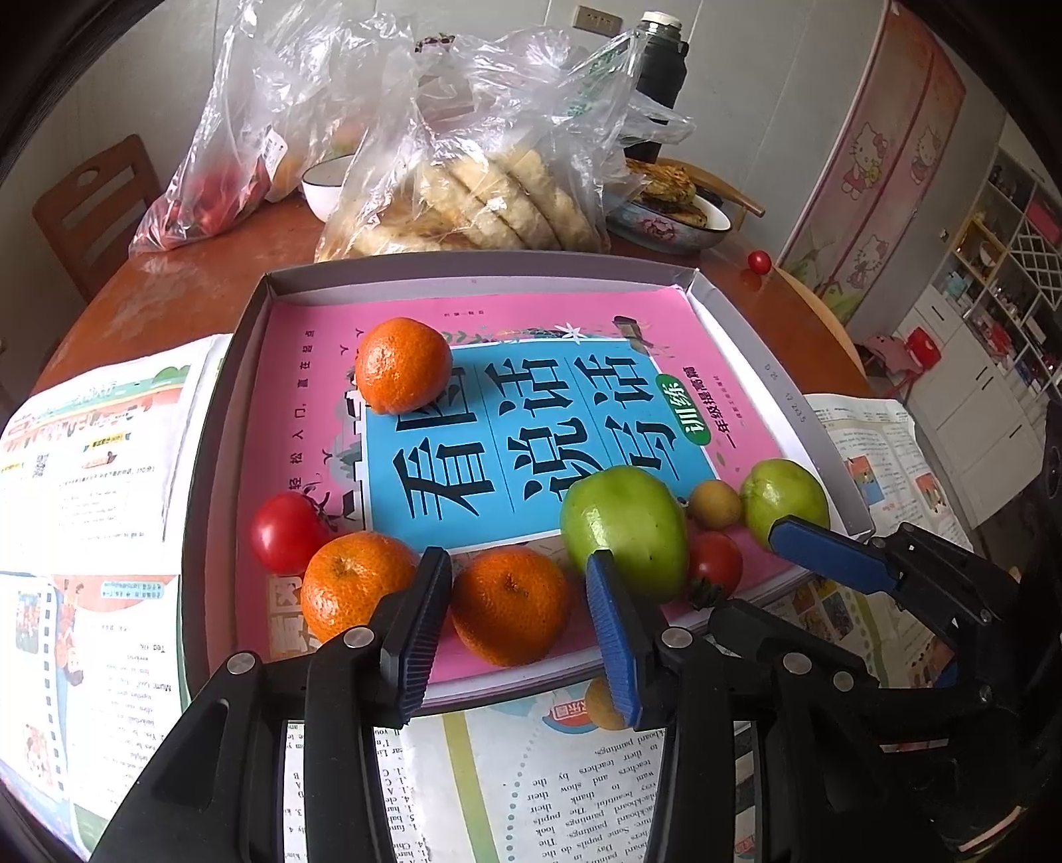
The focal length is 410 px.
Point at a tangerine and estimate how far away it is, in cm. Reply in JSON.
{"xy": [403, 364], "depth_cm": 15.7}
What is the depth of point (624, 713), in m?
0.070
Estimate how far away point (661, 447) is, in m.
0.199
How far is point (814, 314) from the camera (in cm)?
40.3
